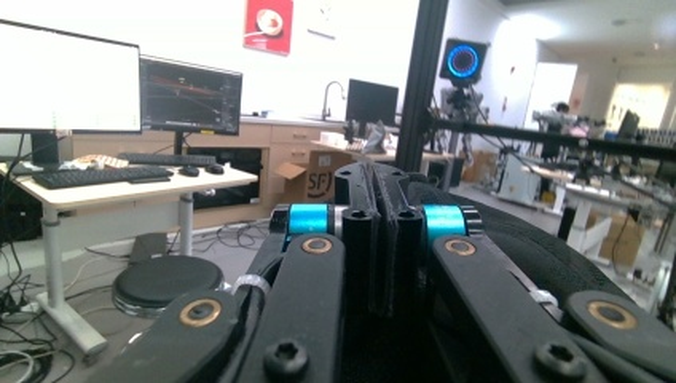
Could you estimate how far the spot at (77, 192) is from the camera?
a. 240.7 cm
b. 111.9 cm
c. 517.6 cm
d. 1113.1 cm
b
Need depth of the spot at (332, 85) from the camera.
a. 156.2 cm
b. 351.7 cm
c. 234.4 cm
b
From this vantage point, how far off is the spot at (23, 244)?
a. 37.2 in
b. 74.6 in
b
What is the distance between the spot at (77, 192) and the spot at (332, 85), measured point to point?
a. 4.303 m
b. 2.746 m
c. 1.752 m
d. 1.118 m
b
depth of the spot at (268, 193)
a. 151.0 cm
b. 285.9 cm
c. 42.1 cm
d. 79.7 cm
b
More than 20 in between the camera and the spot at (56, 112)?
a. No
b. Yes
b
